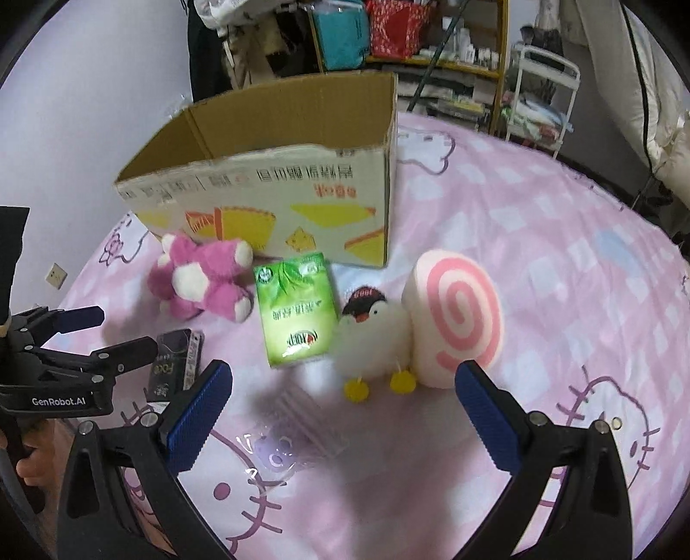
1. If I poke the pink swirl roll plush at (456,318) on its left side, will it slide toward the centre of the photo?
no
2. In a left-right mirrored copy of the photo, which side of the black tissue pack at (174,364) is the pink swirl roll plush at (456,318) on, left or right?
left
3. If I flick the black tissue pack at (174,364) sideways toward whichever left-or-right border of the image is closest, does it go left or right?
left
